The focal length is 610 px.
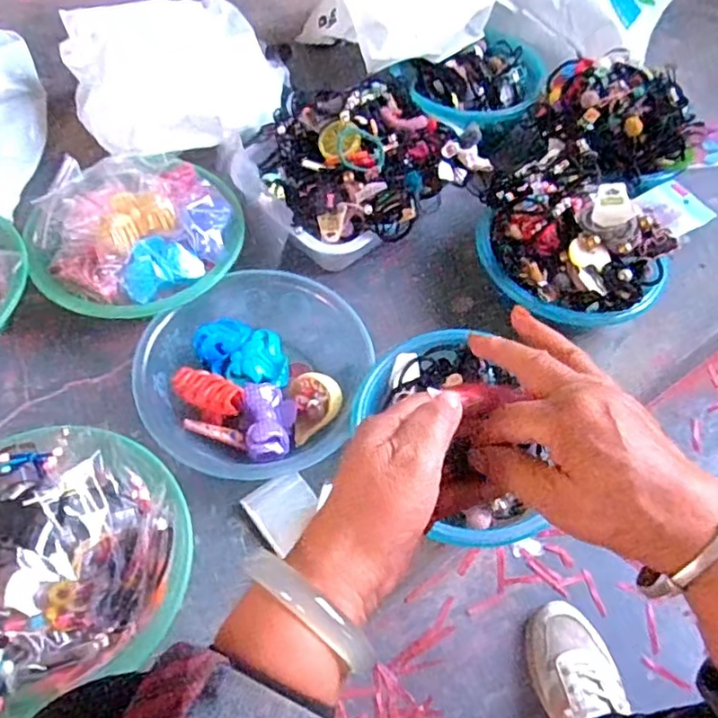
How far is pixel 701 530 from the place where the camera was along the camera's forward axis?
249 millimetres

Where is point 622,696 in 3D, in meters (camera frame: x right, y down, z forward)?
(0.288, 0.369, 0.659)

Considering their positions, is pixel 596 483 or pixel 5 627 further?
pixel 5 627

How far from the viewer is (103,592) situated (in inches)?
19.21

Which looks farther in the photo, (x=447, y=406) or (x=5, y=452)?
(x=5, y=452)

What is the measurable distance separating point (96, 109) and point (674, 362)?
821mm

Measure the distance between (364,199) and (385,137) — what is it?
0.090 m

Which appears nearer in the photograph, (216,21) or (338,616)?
(338,616)

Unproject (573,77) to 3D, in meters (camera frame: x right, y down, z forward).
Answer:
(0.280, -0.366, 0.800)

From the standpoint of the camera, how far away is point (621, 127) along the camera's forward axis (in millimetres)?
786

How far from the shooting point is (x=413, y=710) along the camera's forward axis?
69.6cm

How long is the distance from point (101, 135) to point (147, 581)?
0.597 metres

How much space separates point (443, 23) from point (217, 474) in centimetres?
72.2

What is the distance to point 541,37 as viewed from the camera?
934 millimetres

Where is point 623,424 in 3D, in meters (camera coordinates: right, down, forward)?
(0.120, 0.030, 0.276)

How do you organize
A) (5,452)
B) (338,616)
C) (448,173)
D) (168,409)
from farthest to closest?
(448,173)
(168,409)
(5,452)
(338,616)

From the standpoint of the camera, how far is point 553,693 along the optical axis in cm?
67.3

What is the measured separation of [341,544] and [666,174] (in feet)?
2.596

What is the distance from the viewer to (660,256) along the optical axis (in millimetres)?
716

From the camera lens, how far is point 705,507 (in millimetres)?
255

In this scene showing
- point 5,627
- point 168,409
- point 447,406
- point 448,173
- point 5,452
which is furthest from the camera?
point 448,173

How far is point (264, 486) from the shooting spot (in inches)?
24.48

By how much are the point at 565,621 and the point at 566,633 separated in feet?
0.047
